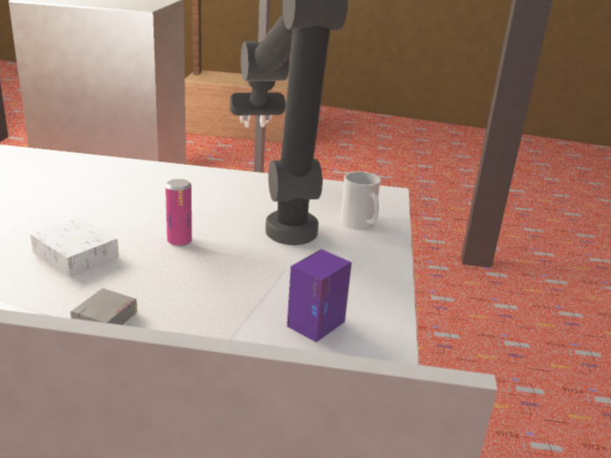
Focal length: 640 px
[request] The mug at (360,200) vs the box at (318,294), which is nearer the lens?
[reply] The box.
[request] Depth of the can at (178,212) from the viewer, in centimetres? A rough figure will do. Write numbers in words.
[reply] One hundred twenty-nine centimetres.
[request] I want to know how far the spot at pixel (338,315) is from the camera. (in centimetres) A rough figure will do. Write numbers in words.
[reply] One hundred ten centimetres.
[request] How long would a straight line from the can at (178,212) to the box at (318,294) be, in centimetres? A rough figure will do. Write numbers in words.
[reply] Forty centimetres.
